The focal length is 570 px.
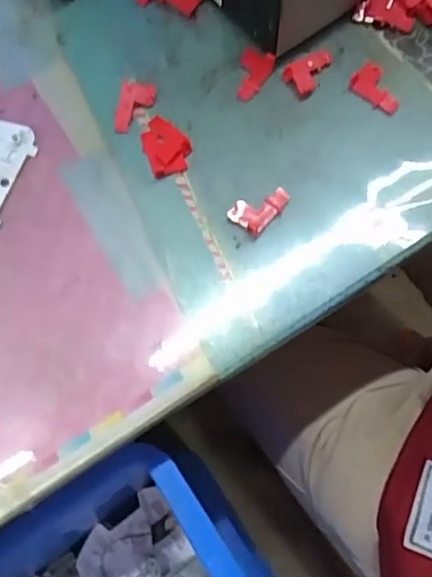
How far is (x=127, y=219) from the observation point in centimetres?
36.6

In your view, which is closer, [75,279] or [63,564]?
[75,279]

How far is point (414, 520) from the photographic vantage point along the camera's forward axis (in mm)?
408

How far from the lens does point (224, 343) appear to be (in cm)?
34.1

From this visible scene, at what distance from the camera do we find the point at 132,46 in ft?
1.315

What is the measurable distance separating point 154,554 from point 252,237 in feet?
1.080

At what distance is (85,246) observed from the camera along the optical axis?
1.197 feet

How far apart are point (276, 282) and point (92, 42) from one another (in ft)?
0.742

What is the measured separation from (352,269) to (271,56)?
0.520 feet

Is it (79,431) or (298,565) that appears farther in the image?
(298,565)

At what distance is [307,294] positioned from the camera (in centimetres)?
34.7

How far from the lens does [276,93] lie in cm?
38.5

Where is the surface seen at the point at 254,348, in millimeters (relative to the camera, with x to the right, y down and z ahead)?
(22, 33, 341)

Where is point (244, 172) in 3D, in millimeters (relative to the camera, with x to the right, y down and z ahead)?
(19, -76, 366)

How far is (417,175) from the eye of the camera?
36.1 centimetres

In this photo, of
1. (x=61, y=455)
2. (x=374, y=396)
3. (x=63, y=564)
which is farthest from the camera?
(x=63, y=564)

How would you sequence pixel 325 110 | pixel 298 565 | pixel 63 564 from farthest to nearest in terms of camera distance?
pixel 298 565 → pixel 63 564 → pixel 325 110

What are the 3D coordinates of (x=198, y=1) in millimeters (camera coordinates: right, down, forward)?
(-13, -219, 411)

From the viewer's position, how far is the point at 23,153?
37.6cm

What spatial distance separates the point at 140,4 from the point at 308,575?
0.908m

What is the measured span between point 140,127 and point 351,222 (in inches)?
6.12

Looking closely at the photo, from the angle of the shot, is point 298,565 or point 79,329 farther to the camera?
point 298,565

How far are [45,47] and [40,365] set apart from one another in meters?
0.232
